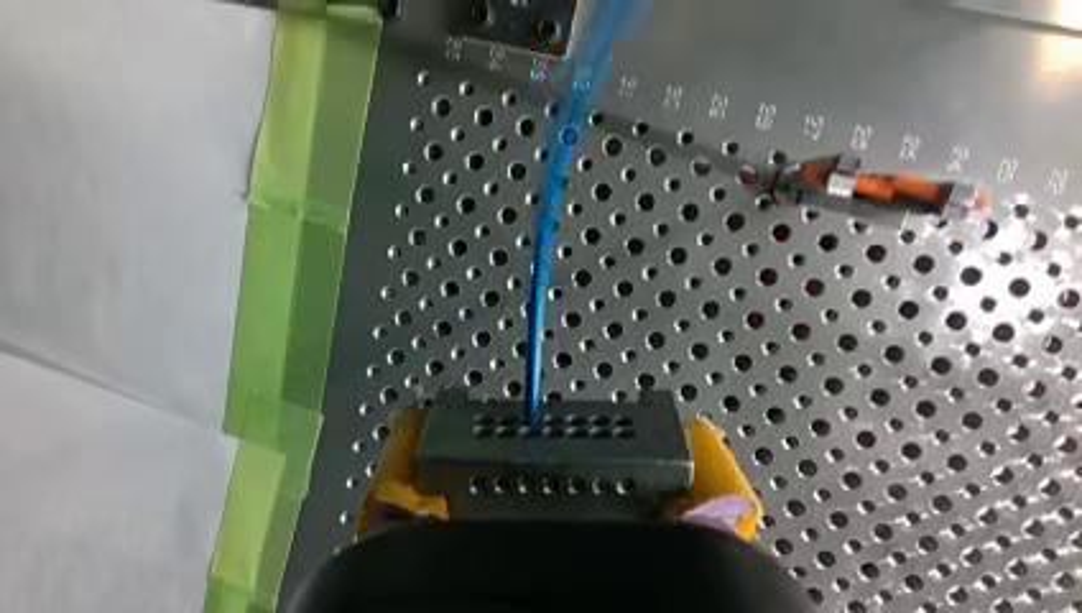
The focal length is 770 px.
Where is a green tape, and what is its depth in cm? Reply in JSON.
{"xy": [325, 39], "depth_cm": 35.2}
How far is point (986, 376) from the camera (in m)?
0.333
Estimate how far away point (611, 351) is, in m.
0.357
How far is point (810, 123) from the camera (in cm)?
32.4
